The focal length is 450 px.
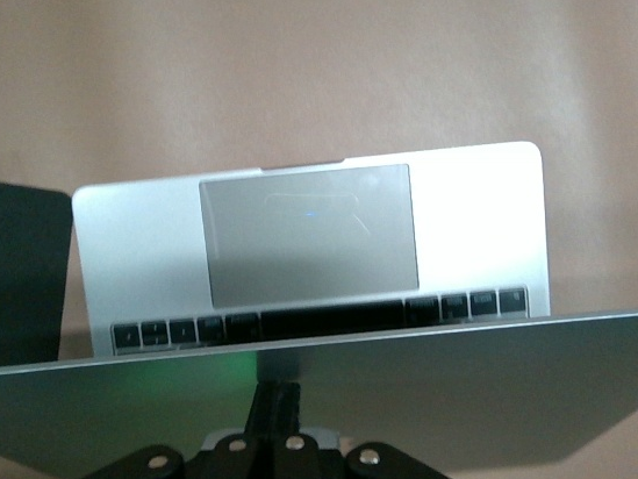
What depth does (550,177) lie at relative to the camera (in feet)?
0.968

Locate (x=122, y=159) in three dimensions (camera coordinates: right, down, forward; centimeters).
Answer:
(-13.0, -5.3, 29.4)

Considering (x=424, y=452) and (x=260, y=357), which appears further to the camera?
(x=424, y=452)

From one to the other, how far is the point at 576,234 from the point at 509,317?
0.070 m

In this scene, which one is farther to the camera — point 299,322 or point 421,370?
point 299,322

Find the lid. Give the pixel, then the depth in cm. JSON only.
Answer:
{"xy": [477, 392], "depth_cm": 19.4}

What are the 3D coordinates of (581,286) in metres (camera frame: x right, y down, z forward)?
(0.173, 0.031, 0.300)

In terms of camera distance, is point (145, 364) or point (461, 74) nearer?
point (145, 364)

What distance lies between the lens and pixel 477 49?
0.290 m

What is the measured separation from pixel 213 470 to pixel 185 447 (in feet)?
0.427

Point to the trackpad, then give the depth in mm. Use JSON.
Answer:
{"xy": [310, 235], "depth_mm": 294}

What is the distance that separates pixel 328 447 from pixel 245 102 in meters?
0.222

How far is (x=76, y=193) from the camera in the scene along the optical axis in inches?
11.46

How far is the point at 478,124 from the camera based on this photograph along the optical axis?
0.961ft

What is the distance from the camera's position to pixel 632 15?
289 mm

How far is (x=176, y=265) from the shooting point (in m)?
0.294

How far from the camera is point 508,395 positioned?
201 mm

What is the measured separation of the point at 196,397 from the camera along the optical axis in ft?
0.566

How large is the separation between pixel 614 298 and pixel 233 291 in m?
0.252
